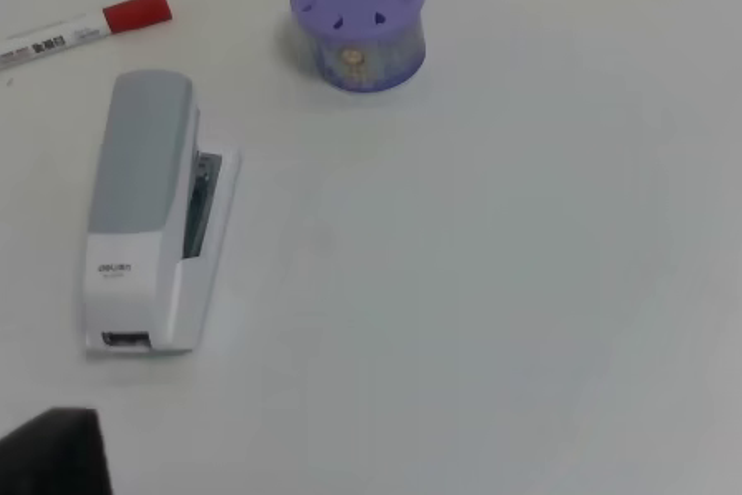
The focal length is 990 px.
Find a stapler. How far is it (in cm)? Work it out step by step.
Pixel: (163, 186)
Opposite edges: (130, 351), (185, 79)
Size in pixels = sqrt((185 - 130)^2 + (351 - 79)^2) = 278 px
Real size: about 13.5 cm
Distance from the camera = focal length * real size / size in pixels = 990 * 13.5 / 278 = 48.1 cm
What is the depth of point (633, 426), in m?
0.458
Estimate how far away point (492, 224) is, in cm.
53.1
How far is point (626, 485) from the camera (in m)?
0.441
